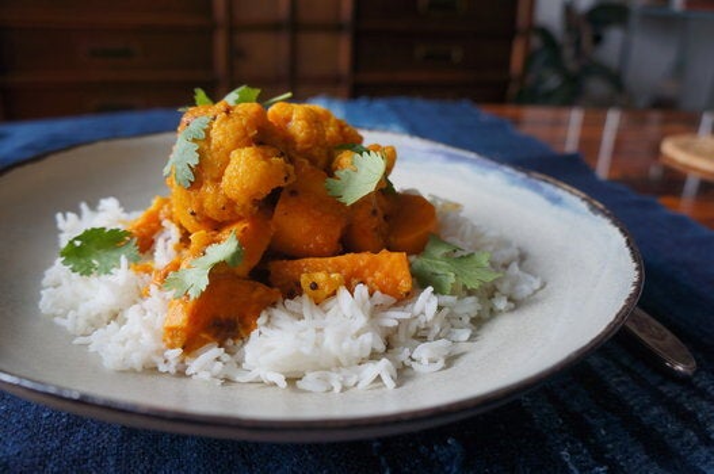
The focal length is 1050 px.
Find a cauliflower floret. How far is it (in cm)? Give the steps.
Pixel: (310, 132)
Edges: (268, 114), (361, 142)
Span in pixels = sqrt((361 - 268)**2 + (142 - 114)**2) = 97 px
True span ~ 3.4 cm
Distance from the camera = focal length * true span / span in pixels = 1050 * 3.4 / 97 = 36.8 cm
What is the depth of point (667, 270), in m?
0.440
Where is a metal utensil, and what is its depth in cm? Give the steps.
Pixel: (661, 343)
Edges: (630, 314), (693, 373)
Span in pixels = sqrt((693 - 630)**2 + (373 - 314)**2) = 86 px
True span ~ 2.9 cm
Distance from the camera = focal length * true span / span in pixels = 1050 * 2.9 / 86 = 35.4 cm
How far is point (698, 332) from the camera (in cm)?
38.8
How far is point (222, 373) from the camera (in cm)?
32.6
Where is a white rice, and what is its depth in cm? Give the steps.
Pixel: (287, 324)
Edges: (39, 308), (527, 295)
Span in pixels = sqrt((527 - 39)**2 + (308 - 295)**2) = 488 px
True span ~ 16.1 cm
Distance from the camera = focal length * true span / span in pixels = 1050 * 16.1 / 488 = 34.6 cm
